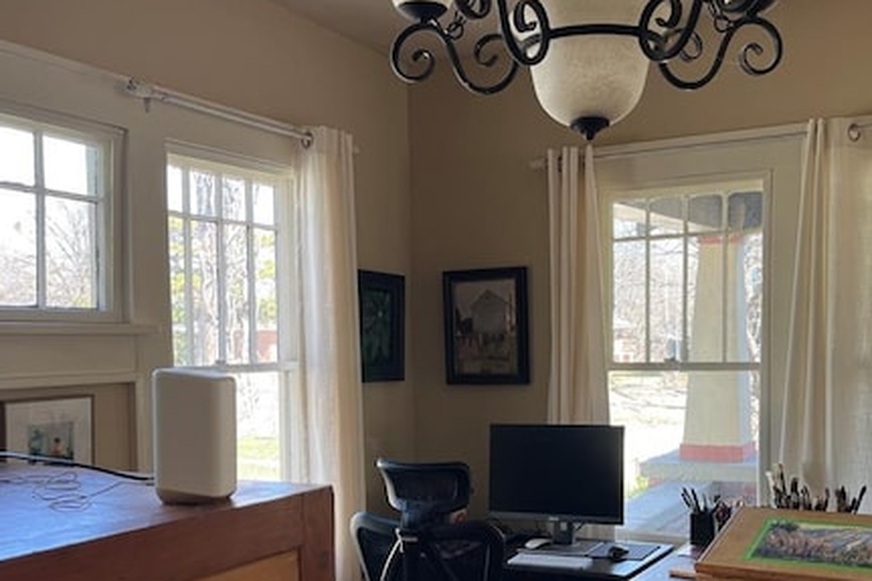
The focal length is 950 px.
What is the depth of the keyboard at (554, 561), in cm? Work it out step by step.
Edge pixels: (511, 557), (592, 563)
Real size ~ 28.4 cm
Size in pixels = sqrt((592 - 511)**2 + (563 - 557)**2) = 81 px
Distance from the camera = focal length * real size / size in pixels = 950 * 28.4 / 81 = 333.1 cm
